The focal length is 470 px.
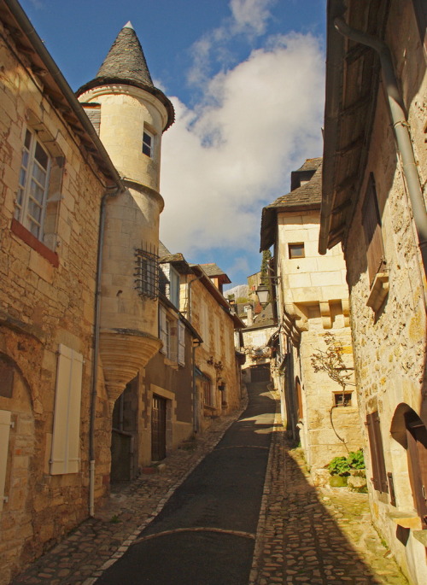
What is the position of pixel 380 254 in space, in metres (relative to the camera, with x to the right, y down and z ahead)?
(1.73, -0.39, 4.85)

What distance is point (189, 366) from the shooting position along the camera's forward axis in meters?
15.4

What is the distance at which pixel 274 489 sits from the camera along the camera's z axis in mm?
8969

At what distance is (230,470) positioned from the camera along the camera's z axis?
10.4 meters

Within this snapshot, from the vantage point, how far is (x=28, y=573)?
5.11m

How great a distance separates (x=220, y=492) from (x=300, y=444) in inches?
155

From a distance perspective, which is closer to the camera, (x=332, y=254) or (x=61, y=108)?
(x=61, y=108)

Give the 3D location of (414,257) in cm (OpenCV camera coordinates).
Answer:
(157, -27, 365)

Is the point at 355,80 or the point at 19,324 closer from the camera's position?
the point at 355,80

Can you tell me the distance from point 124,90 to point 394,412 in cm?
807

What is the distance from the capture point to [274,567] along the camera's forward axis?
17.7 ft

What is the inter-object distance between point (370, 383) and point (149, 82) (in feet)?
25.4

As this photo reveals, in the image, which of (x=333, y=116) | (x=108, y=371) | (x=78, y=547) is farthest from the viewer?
(x=108, y=371)

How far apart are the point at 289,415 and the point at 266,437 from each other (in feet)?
3.31

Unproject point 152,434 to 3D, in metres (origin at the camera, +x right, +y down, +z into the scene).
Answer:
(-1.53, 3.55, 11.71)

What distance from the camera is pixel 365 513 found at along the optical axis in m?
6.88

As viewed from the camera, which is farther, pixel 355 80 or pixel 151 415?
pixel 151 415

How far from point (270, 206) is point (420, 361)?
25.1 feet

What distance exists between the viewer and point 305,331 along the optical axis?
33.5 ft

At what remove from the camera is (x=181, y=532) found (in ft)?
21.5

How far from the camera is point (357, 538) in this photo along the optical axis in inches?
235

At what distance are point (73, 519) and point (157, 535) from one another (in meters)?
1.18

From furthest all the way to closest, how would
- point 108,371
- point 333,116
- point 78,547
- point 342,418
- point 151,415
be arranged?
point 151,415 > point 342,418 > point 108,371 > point 78,547 > point 333,116
